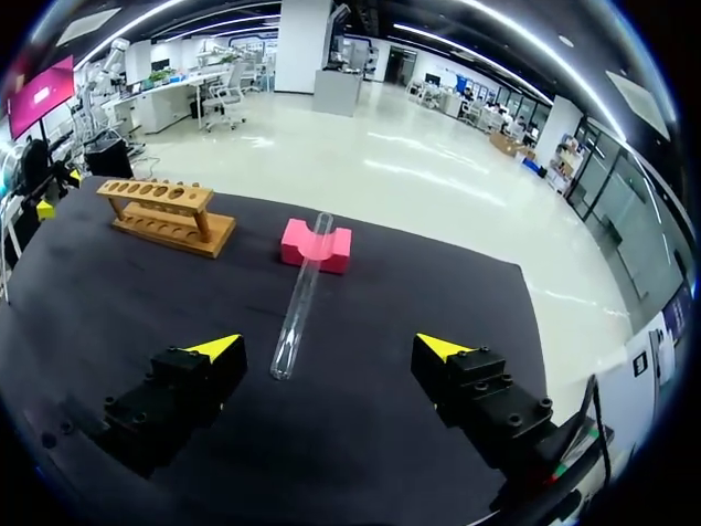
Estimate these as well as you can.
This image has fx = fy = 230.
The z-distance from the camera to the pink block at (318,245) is 279 mm.
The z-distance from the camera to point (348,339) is 236 mm.
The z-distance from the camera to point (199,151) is 1862 mm.
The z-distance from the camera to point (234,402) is 168 mm.
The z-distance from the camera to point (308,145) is 2239 mm.
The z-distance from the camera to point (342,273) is 287 mm.
